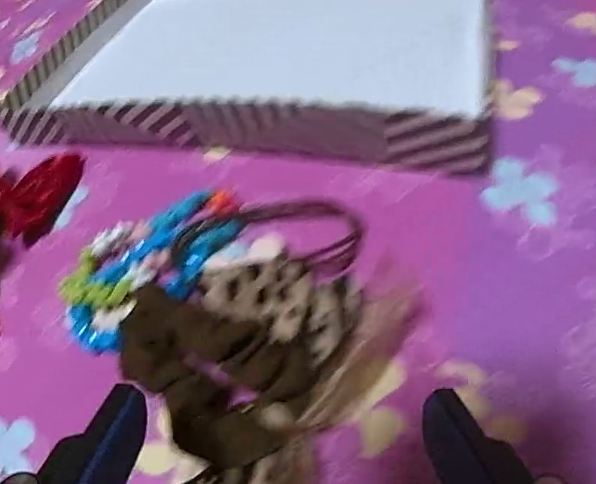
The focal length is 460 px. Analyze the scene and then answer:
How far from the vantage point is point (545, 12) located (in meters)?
0.282

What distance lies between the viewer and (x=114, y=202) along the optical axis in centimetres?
24.0

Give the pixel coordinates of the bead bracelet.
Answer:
(135,269)

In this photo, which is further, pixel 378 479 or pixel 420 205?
pixel 420 205

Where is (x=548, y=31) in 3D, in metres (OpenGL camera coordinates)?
(0.177, 0.151, -0.266)

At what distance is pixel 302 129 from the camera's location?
0.683 feet

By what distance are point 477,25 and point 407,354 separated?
0.237 meters

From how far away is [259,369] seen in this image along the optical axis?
0.131m

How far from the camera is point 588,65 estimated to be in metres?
0.239

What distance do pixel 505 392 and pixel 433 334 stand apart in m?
0.035

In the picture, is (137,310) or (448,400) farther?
(137,310)

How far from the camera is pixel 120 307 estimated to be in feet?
0.641

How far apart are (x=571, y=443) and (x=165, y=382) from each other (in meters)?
0.144

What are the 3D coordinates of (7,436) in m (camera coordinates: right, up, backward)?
(-0.134, -0.088, -0.168)

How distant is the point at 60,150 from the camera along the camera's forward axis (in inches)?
11.26

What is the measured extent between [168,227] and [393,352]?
0.396ft

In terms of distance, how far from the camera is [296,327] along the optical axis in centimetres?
15.2

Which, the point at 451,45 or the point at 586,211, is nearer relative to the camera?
the point at 586,211
